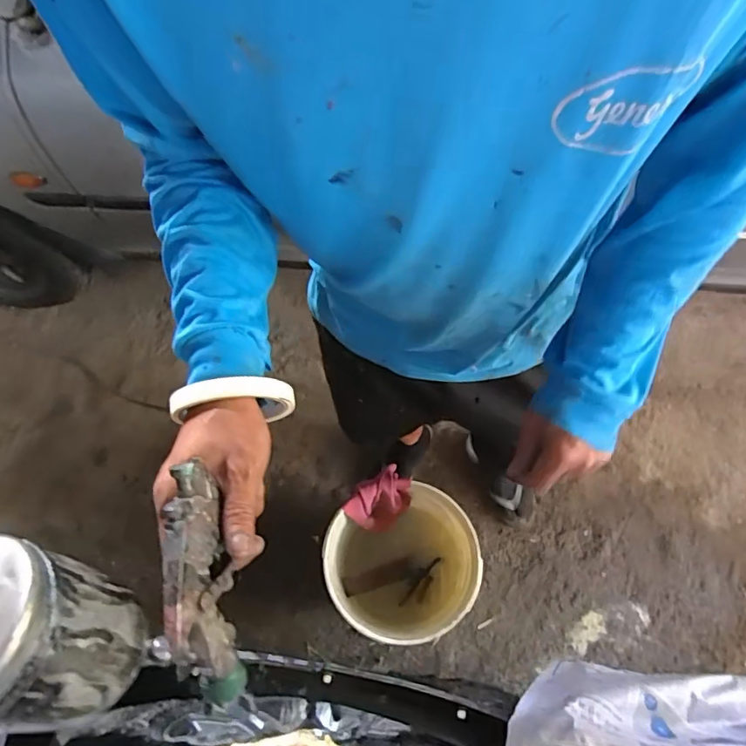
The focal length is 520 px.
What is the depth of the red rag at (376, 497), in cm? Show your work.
Edge pixels: (359, 526), (407, 478)
True size: about 14.5 cm
Apparent size = sqrt((407 - 359)^2 + (526 - 478)^2) = 68 px
Depth = focal length * true size / apparent size = 520 * 14.5 / 68 = 110.9 cm
